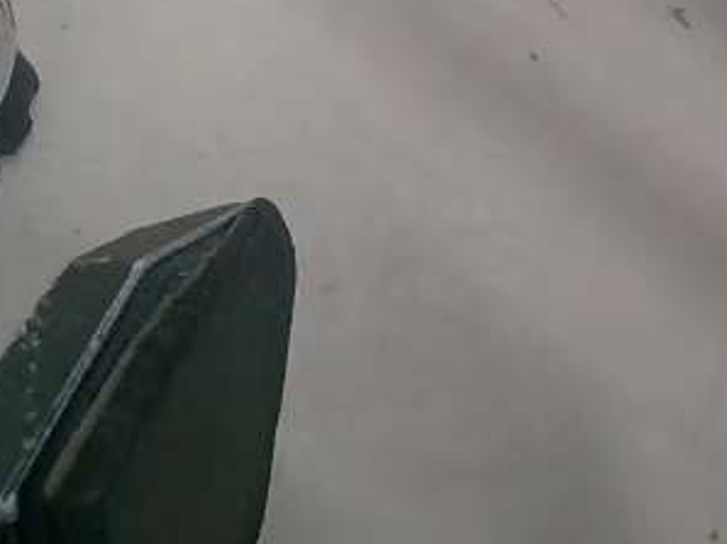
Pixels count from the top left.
Q: What is the distance between the camera and pixel (537, 515)?
A: 14.4 centimeters
Q: If you measured from the camera, how much farther would pixel (254, 147) be than pixel (635, 493)?
A: 2.9 centimeters
Q: From the camera, how far is pixel (664, 359)?
A: 16.2 centimeters
Q: Is pixel (469, 81) nearer than 9.2 centimeters to the camera or not? (Y/N)
A: N
